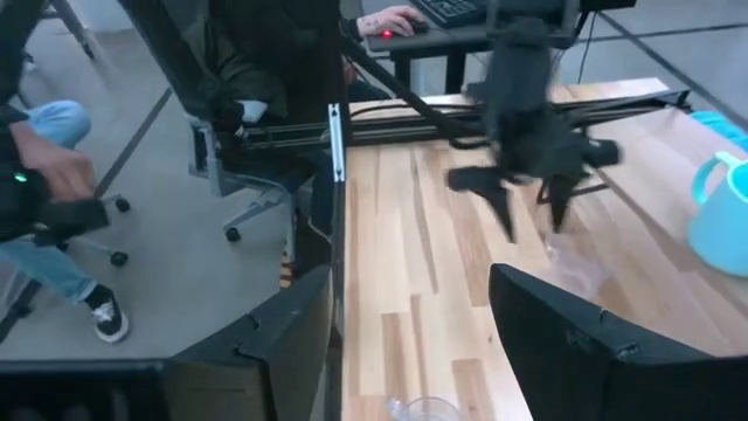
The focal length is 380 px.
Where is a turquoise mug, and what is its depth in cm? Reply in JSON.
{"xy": [718, 227], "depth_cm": 36.3}
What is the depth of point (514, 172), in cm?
39.8
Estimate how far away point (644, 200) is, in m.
0.460
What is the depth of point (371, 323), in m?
0.535
